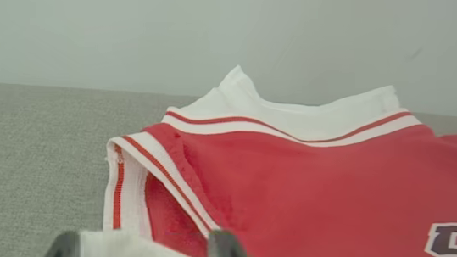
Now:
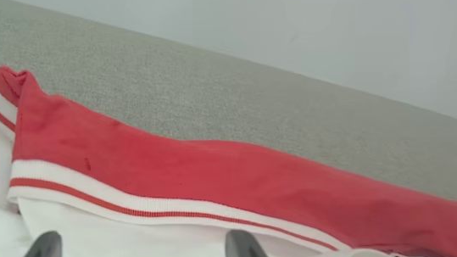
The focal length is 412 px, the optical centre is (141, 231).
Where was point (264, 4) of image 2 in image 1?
[376, 22]
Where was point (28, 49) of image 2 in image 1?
[68, 187]
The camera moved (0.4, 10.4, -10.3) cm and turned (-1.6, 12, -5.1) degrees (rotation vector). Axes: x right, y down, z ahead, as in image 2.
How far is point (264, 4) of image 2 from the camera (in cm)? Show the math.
Match in image 1: (376, 22)
Lens distortion: too large to triangulate
Depth ~ 58.6 cm
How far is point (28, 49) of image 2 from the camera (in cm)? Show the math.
Match in image 1: (68, 187)
Lens distortion: small
Corrected for the turn = (68, 187) rotated by (1.6, -12, 5.1) degrees = (-21, 161)
Parallax in y = 161 - 49 = 112 px
Pixels from centre = 161 - 231 = -70 px
Depth = (focal length * move down - pixels from centre * move ahead) / parallax = (412 * 10.4 - (-70) * (-10.3)) / 112 = (4284.8 - 721) / 112 = 3563.8 / 112 = 31.8 cm
